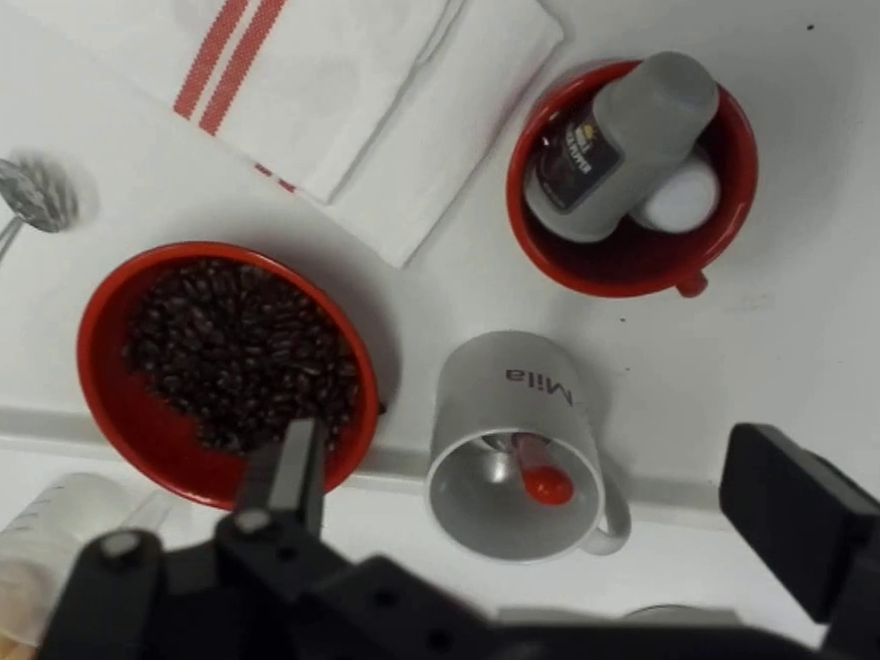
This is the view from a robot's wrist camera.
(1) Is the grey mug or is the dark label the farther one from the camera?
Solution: grey mug
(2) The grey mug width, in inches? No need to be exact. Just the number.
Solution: 3
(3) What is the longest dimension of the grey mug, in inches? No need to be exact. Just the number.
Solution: 5
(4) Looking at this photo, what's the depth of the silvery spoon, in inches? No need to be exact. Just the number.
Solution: 16
